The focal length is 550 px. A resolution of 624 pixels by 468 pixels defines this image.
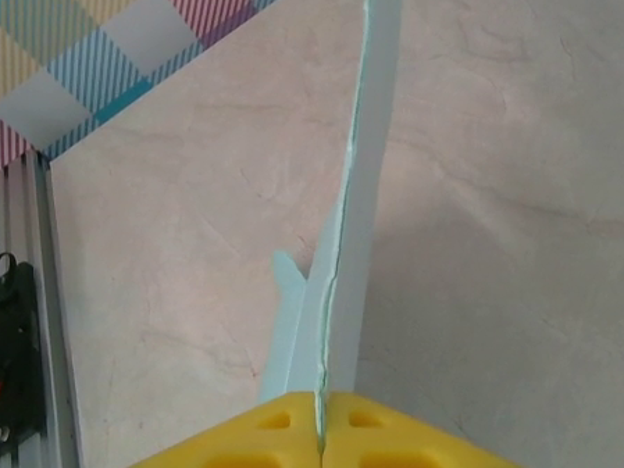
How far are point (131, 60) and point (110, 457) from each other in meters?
0.493

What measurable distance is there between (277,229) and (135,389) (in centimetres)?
16.9

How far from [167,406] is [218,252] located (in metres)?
0.132

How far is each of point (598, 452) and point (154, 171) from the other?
1.525ft

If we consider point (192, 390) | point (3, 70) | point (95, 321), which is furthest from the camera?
point (3, 70)

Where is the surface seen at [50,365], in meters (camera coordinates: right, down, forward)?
(-0.226, 0.114, 0.474)

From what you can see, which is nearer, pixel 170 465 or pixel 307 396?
pixel 170 465

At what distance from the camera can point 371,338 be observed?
37.0 centimetres

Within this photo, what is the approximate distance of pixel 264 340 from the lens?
40.3 centimetres

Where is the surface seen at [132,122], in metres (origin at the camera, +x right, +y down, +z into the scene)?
(-0.214, -0.133, 0.647)

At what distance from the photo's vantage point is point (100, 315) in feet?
1.615

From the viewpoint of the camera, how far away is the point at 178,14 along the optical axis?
68.0cm

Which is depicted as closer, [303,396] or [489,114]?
[303,396]

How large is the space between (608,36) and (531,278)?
0.217 metres

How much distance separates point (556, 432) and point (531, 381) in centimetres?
3.0

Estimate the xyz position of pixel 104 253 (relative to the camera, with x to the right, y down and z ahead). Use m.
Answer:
(-0.204, 0.019, 0.537)

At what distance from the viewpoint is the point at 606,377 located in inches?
11.73

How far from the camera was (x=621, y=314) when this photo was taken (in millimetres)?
311

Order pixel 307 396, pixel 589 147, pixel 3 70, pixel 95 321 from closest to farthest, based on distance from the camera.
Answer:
pixel 307 396, pixel 589 147, pixel 95 321, pixel 3 70

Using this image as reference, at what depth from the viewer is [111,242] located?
1.780 ft

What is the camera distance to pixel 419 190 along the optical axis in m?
0.418

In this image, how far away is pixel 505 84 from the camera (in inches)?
17.19

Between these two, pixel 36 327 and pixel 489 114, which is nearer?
pixel 489 114
